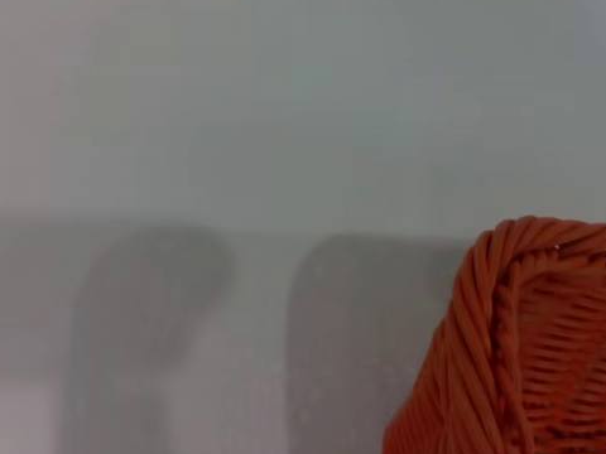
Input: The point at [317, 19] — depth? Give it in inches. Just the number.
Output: 12.7
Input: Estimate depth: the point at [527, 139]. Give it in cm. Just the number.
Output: 34.3
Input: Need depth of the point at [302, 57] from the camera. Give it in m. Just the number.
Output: 0.310
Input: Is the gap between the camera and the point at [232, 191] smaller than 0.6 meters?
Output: Yep.
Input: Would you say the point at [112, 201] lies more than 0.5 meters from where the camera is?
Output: Nope.
